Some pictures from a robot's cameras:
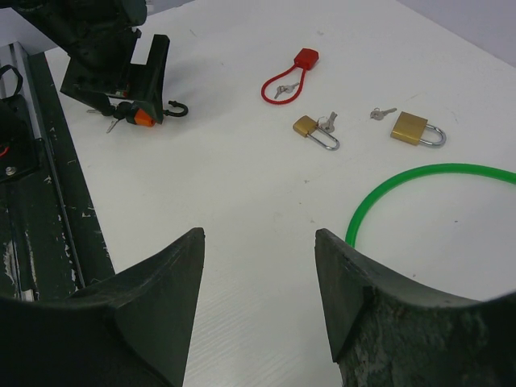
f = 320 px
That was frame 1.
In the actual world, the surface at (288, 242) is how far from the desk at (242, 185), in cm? around 10.4 centimetres
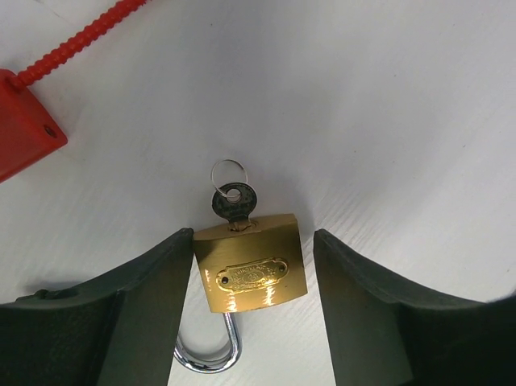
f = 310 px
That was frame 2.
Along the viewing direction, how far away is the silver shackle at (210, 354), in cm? around 17.2 centimetres
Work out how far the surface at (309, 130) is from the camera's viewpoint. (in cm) around 14.1 centimetres
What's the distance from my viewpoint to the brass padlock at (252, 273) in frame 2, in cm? around 14.0 centimetres
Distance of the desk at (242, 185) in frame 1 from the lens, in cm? around 43.0 centimetres
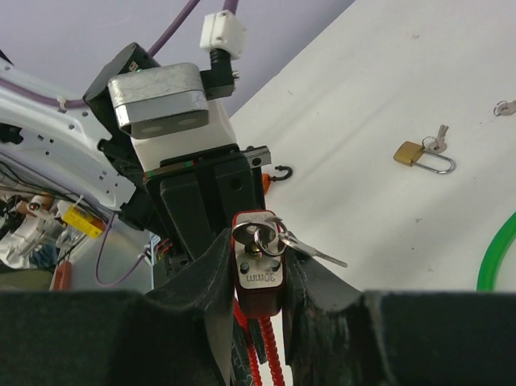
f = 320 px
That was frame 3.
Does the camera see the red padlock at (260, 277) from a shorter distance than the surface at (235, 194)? yes
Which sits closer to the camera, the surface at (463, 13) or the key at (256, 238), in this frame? the key at (256, 238)
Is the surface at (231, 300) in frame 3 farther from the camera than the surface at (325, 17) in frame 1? no
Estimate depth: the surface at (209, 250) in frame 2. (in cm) around 13.6 centimetres
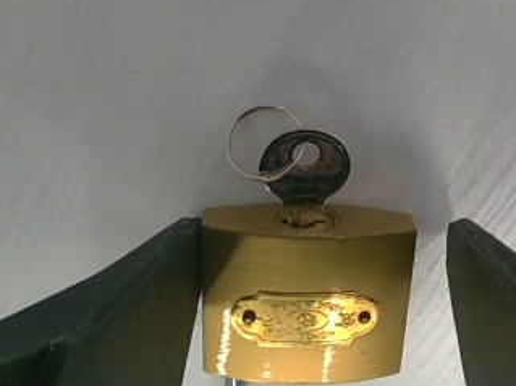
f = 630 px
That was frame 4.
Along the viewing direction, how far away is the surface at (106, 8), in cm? around 13.5 centimetres
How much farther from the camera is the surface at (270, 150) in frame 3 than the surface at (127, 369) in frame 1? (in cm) 55.2 centimetres
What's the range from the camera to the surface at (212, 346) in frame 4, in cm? around 14.4 centimetres
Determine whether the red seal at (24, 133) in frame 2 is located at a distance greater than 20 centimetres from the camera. no
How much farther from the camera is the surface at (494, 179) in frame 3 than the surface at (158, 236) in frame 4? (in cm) 19.6 centimetres
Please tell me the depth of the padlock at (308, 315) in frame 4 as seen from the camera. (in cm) around 13.7 centimetres
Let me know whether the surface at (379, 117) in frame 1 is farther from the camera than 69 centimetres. no
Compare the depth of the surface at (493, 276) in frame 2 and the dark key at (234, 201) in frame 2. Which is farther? the surface at (493, 276) in frame 2
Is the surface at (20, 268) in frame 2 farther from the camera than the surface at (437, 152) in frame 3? no
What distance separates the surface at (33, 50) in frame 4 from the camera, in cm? around 13.9 centimetres
